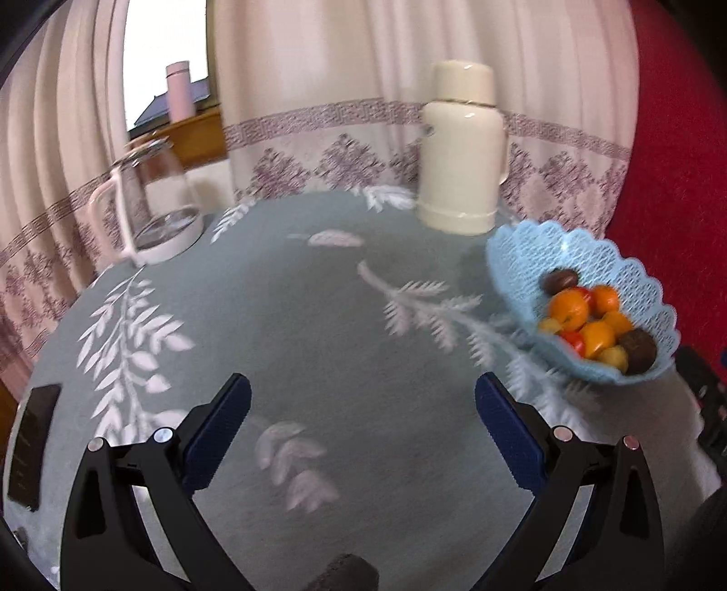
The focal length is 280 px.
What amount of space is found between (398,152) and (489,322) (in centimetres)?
45.6

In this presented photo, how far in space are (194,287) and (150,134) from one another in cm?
57.7

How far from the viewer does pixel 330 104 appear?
0.46 m

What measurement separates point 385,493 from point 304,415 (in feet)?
0.24

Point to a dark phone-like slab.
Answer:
[32, 445]

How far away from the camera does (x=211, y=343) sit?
0.737 ft

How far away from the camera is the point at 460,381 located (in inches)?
7.29

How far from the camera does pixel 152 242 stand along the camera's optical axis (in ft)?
1.14

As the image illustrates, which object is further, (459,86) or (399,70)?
(399,70)

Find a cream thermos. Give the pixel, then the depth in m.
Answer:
(460, 145), 0.303 m

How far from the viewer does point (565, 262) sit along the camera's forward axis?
0.26 meters

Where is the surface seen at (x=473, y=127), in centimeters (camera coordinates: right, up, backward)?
(14.2, 21.4, -28.6)

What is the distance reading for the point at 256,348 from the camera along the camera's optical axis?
221 mm

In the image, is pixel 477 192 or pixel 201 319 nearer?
pixel 201 319

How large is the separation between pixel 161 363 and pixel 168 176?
12.22 inches

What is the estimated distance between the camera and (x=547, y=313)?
0.21 metres

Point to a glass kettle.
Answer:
(149, 201)

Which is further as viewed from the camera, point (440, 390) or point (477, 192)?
point (477, 192)

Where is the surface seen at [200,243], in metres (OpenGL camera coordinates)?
(-0.257, 0.086, -0.390)

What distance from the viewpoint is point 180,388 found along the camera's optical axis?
0.19 metres
